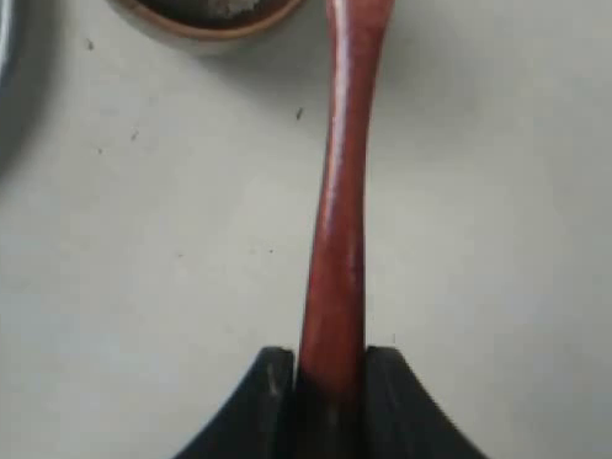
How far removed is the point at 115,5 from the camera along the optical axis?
0.545 ft

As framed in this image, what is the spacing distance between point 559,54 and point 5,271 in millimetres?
249

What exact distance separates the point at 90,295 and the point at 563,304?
0.22 m

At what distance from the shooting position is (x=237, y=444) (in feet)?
0.27

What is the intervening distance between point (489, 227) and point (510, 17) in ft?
0.30

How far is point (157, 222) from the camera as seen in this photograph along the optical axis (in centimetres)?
25.0

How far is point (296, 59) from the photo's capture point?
0.24 meters

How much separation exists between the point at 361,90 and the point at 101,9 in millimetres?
155

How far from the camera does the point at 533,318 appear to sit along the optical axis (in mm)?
299

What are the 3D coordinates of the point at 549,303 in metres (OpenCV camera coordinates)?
(0.122, 0.037, 0.299)

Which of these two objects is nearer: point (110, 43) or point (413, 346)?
point (110, 43)

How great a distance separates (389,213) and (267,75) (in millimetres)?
80

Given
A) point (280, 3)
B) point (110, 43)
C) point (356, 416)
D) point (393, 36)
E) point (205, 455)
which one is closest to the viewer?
point (205, 455)

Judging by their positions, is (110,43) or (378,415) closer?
(378,415)

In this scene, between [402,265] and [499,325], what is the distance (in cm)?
6.3

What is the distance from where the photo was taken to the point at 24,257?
0.798 ft

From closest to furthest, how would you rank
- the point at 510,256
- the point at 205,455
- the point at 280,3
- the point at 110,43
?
the point at 205,455 → the point at 280,3 → the point at 110,43 → the point at 510,256

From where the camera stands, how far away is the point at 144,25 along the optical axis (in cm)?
16.6

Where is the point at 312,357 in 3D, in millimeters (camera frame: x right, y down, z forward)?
(1, 23, 109)

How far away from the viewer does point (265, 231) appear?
10.24 inches

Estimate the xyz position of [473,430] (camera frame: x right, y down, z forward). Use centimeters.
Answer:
(8.6, 10.3, 30.9)

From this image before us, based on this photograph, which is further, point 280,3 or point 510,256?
point 510,256

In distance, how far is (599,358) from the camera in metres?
0.31
